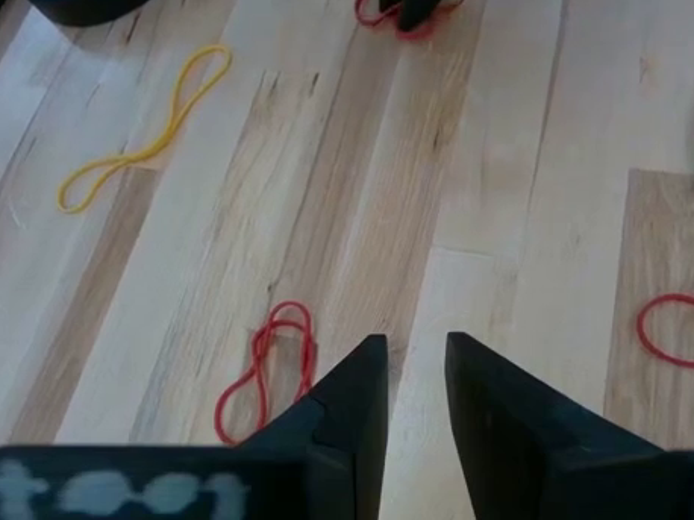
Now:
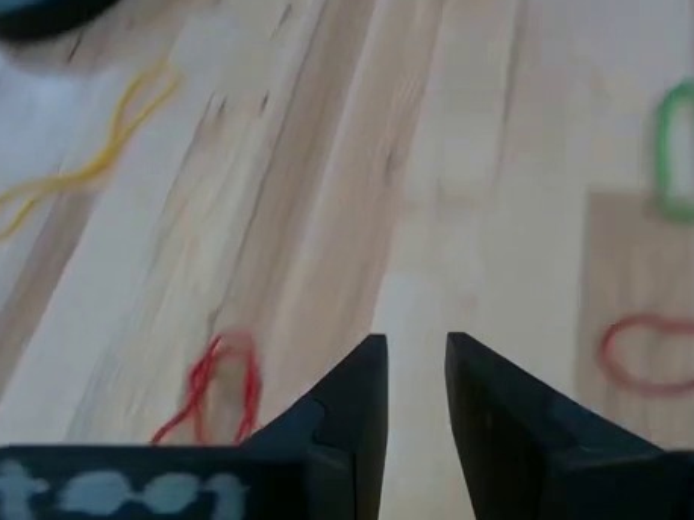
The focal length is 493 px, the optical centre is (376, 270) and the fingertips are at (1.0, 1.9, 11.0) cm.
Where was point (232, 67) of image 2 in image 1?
[283, 44]
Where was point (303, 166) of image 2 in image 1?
[353, 144]
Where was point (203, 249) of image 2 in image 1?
[261, 223]
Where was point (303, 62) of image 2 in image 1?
[352, 40]
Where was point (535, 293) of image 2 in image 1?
[575, 270]
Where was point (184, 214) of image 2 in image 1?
[242, 190]
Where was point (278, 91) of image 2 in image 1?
[328, 70]
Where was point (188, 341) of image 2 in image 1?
[250, 310]
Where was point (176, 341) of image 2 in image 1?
[239, 310]
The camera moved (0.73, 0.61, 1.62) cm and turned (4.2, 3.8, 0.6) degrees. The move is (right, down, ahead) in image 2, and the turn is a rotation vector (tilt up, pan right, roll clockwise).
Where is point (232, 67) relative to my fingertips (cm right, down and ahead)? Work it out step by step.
Match in image 1: (283, 44)
Lens distortion: small
Corrected for the turn = (283, 44) rotated by (-4.2, -3.8, -0.6) degrees = (250, 85)
Parallax in x = 250 - 232 = 18 px
Pixels from centre = 250 - 376 = -126 px
Depth = (focal length * move right - pixels from centre * move ahead) / parallax = (493 * 0.73 - (-126) * 1.62) / 18 = (359.89 - (-204.12)) / 18 = 564.01 / 18 = 31.3 cm
Right of the camera = (x - centre x) * depth / focal length = (232 - 376) * 31.3 / 493 = -9.1 cm
Down from the camera = (y - centre y) * depth / focal length = (67 - 270) * 31.3 / 493 = -12.9 cm
Offset = (right, down, depth) - fingertips = (-9.1, -12.9, 31.3) - (1.0, 1.9, 11.0) = (-10.1, -14.8, 20.3) cm
If I closed now, would that point be between the fingertips? no
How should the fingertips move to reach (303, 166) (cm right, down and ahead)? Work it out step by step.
Match in image 1: (353, 144)
Lens distortion: small
Corrected for the turn = (353, 144) rotated by (-4.2, -3.8, -0.6) degrees = (320, 182)
Parallax in x = 320 - 303 = 17 px
Pixels from centre = 320 - 376 = -56 px
Depth = (focal length * move right - pixels from centre * move ahead) / parallax = (493 * 0.73 - (-56) * 1.62) / 17 = (359.89 - (-90.72)) / 17 = 450.61 / 17 = 26.5 cm
Right of the camera = (x - centre x) * depth / focal length = (303 - 376) * 26.5 / 493 = -3.9 cm
Down from the camera = (y - centre y) * depth / focal length = (166 - 270) * 26.5 / 493 = -5.6 cm
Offset = (right, down, depth) - fingertips = (-3.9, -5.6, 26.5) - (1.0, 1.9, 11.0) = (-4.9, -7.5, 15.5) cm
If I closed now, would that point be between the fingertips? no
